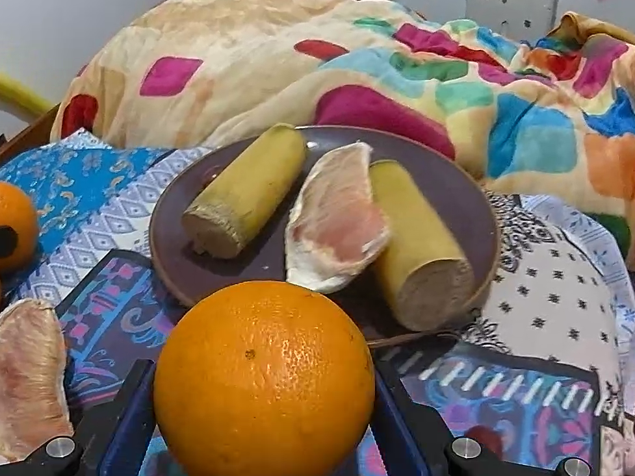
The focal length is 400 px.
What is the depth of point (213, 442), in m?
0.089
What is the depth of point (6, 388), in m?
0.128
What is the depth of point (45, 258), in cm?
23.6
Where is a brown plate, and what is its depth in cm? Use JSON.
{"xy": [190, 275], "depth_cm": 19.5}
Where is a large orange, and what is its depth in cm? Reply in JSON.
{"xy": [265, 386], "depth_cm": 9.1}
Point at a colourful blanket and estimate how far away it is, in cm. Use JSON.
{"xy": [587, 117], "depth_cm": 38.6}
